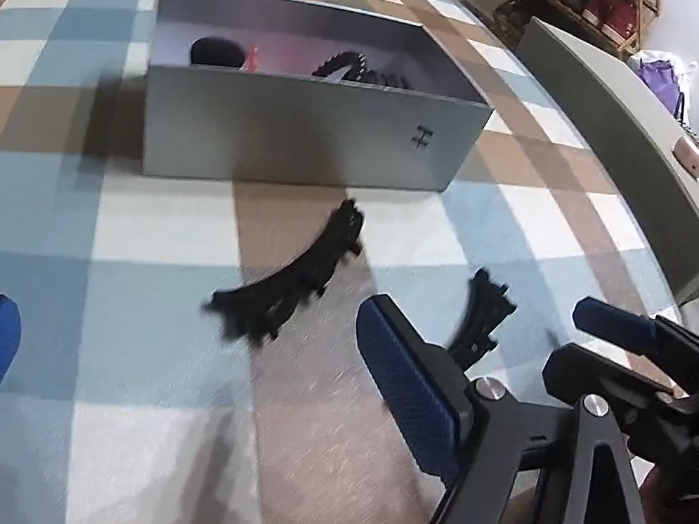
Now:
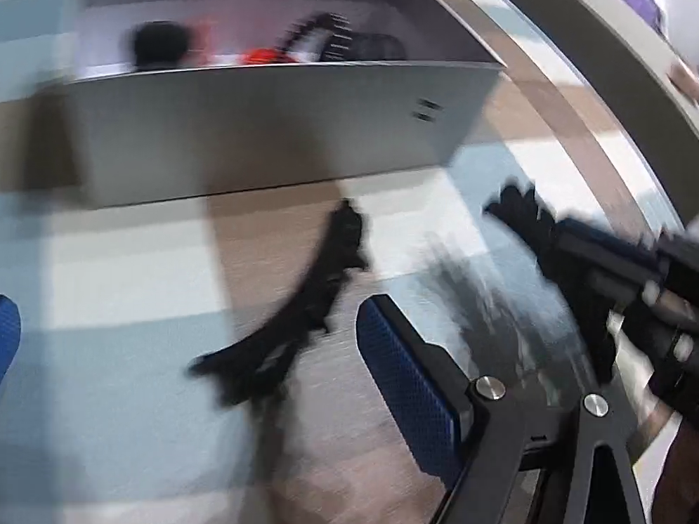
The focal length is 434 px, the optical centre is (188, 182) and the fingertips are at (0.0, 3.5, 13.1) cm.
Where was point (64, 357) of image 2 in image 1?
[103, 282]
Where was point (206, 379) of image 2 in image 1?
[216, 315]
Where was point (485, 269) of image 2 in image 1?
[462, 276]
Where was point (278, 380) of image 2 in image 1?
[277, 325]
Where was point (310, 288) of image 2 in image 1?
[311, 259]
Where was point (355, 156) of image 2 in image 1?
[362, 169]
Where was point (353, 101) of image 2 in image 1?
[362, 118]
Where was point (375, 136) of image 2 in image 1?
[379, 153]
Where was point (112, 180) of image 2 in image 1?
[162, 155]
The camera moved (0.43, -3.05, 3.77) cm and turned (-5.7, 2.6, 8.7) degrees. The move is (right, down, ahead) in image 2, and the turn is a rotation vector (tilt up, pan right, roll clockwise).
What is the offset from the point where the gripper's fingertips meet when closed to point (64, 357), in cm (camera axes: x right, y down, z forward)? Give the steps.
Same point in image 1: (103, 282)
Lens distortion: too large to triangulate
Depth by eye ≈ 13.4 cm
Right of the camera ≈ -4.2 cm
Down from the camera ≈ 5.9 cm
From the fingertips = (right, down, depth) - fingertips = (-4.2, 5.9, 13.4) - (0.0, 3.5, 13.1) = (-4.2, 2.4, 0.3) cm
Between the fingers? no
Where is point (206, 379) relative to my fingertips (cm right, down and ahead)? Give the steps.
Same point in image 1: (216, 315)
Lens distortion: too large to triangulate
Depth by eye ≈ 13.2 cm
Right of the camera ≈ 0.6 cm
Down from the camera ≈ 6.5 cm
From the fingertips = (right, down, depth) - fingertips = (0.6, 6.5, 13.2) - (0.0, 3.5, 13.1) = (0.6, 3.0, 0.1) cm
Between the fingers? no
